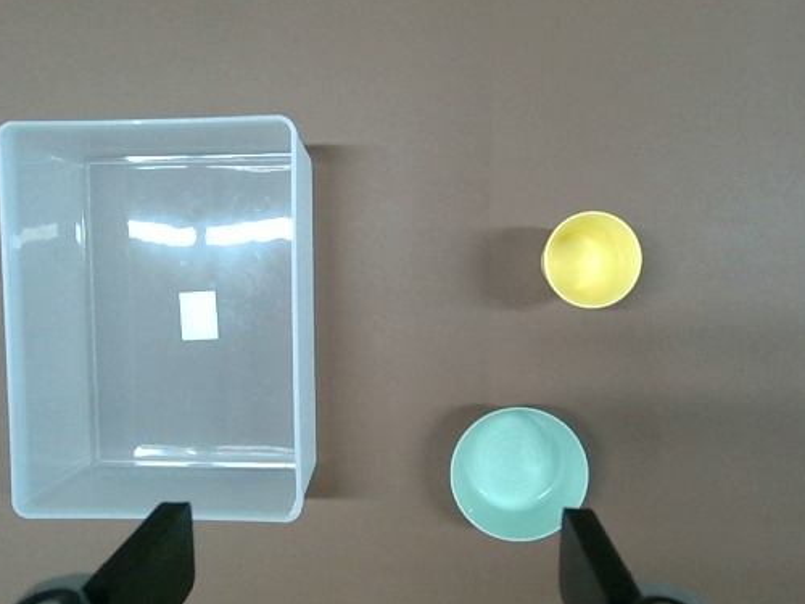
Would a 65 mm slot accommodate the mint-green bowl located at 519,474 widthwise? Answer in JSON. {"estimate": false}
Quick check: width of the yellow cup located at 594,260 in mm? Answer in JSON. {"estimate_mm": 89}
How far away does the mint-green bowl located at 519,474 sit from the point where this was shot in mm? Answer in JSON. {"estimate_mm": 587}
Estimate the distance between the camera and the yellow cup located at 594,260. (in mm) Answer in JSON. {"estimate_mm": 571}
